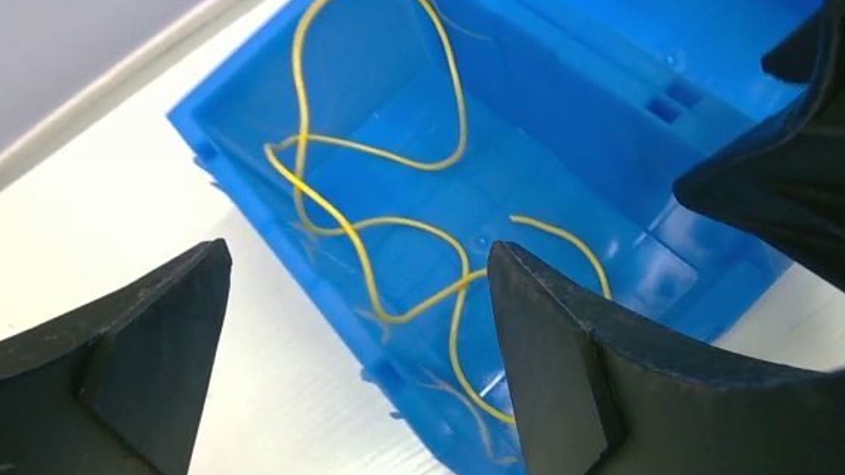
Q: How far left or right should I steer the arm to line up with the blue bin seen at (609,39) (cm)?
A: 9.8 cm to the right
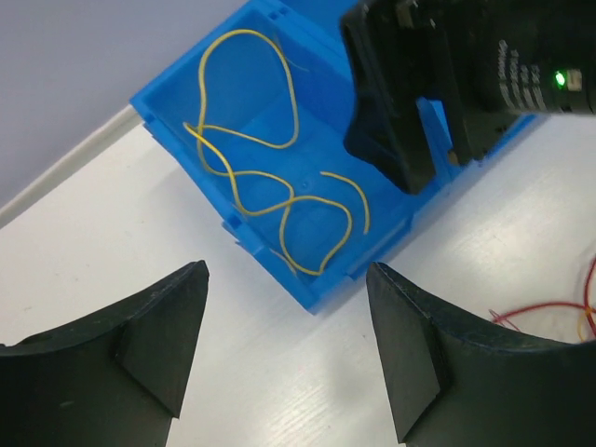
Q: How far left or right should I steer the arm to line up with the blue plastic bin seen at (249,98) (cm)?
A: 4.8 cm to the left
